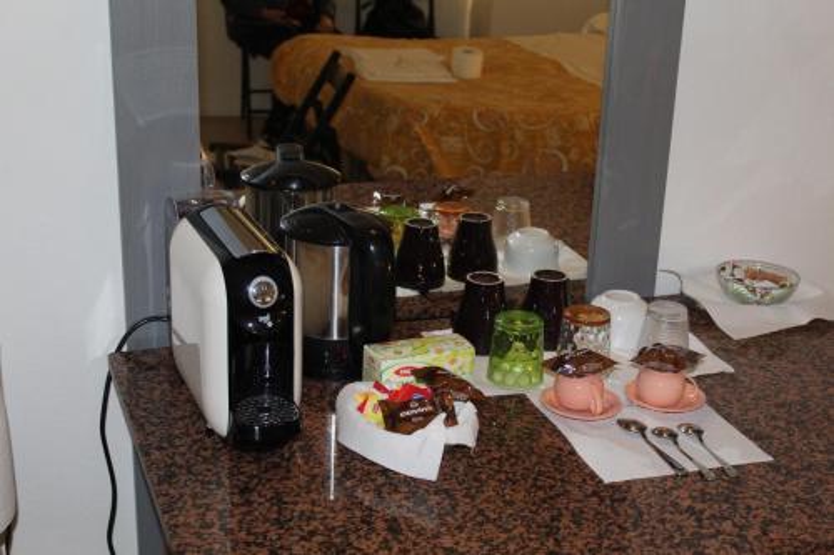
Can u tell how long the electric kettle at (x=341, y=285) is
23 cm
What would a ruler say the snack box is, lengthwise?
14 cm
What's the real length of the folded napkin at (x=402, y=445), longest dimension?
16 cm
